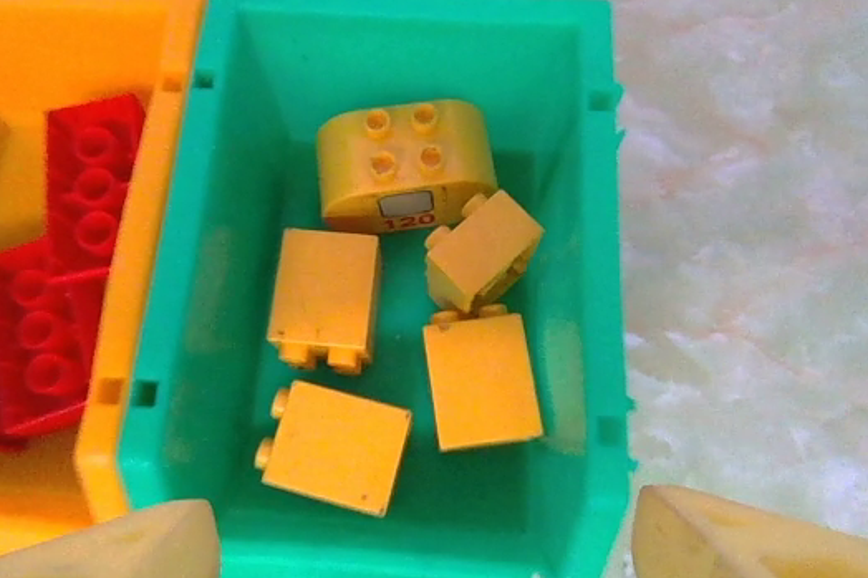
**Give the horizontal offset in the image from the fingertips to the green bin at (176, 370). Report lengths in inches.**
left by 2.4 inches

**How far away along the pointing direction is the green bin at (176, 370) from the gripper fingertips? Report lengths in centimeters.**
6.6 centimeters

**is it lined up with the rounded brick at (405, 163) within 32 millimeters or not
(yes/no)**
yes

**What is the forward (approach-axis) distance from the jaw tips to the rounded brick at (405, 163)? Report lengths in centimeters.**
14.0 centimeters

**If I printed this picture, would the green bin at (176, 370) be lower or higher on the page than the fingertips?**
higher

